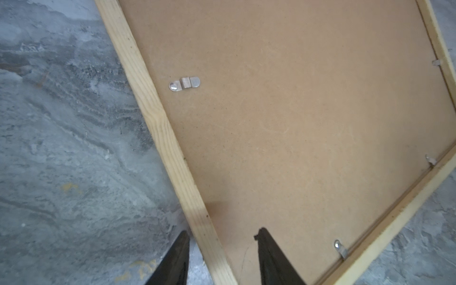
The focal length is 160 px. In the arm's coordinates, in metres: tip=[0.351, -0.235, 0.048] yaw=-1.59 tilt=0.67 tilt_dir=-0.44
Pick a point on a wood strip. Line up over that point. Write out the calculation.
Wood strip: at (151, 107)
Going straight down, the gripper lands at: (213, 228)
Gap right in the image ~ -0.043 m
Gap up in the image ~ 0.077 m
Image right, in the arm's axes = (cos(yaw), sin(yaw)) = (cos(-1.59), sin(-1.59)) = (-0.019, -1.000)
Image up, in the arm's axes = (-sin(yaw), cos(yaw)) = (1.000, -0.019)
Move = gap right * image right + gap up * image up = -0.043 * (-0.019, -1.000) + 0.077 * (1.000, -0.019) = (0.078, 0.042) m
New position = tip + move = (0.351, -0.235) + (0.078, 0.042) = (0.429, -0.193) m
Length of the move = sqrt(0.078**2 + 0.042**2) = 0.089 m
Already lined up (within 0.02 m)? 0.089 >= 0.02, so no
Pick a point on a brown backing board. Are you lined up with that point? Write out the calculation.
Brown backing board: at (357, 140)
Going straight down, the gripper lands at: (213, 228)
Gap right in the image ~ 0.165 m
Gap up in the image ~ 0.067 m
Image right, in the arm's axes = (cos(yaw), sin(yaw)) = (cos(-1.59), sin(-1.59)) = (-0.019, -1.000)
Image up, in the arm's axes = (-sin(yaw), cos(yaw)) = (1.000, -0.019)
Move = gap right * image right + gap up * image up = 0.165 * (-0.019, -1.000) + 0.067 * (1.000, -0.019) = (0.064, -0.166) m
New position = tip + move = (0.351, -0.235) + (0.064, -0.166) = (0.415, -0.401) m
Length of the move = sqrt(0.064**2 + (-0.166)**2) = 0.178 m
Lined up (within 0.02 m)? 0.178 >= 0.02, so no
